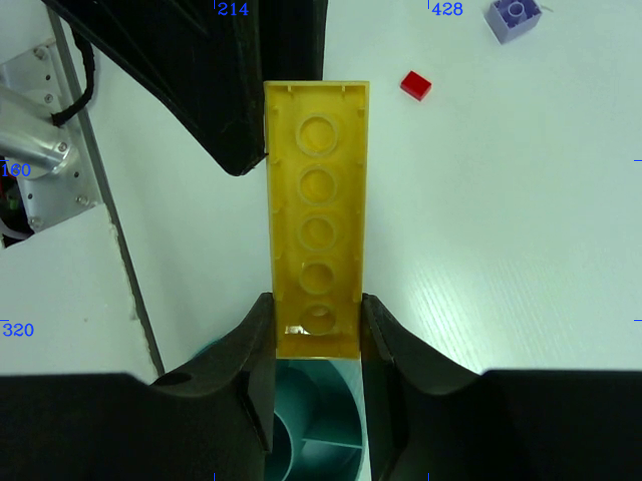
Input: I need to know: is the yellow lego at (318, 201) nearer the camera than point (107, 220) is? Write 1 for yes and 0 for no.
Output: 1
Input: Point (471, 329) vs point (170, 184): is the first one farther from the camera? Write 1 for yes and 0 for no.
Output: 0
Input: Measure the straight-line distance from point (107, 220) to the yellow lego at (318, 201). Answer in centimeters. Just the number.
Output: 36.3
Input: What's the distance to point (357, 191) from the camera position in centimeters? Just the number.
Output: 12.7
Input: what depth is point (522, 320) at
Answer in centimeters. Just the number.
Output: 34.0
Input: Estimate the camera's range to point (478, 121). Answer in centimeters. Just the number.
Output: 36.0
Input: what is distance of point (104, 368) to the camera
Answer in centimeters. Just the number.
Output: 39.7
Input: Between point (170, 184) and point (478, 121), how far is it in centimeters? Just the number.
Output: 30.8
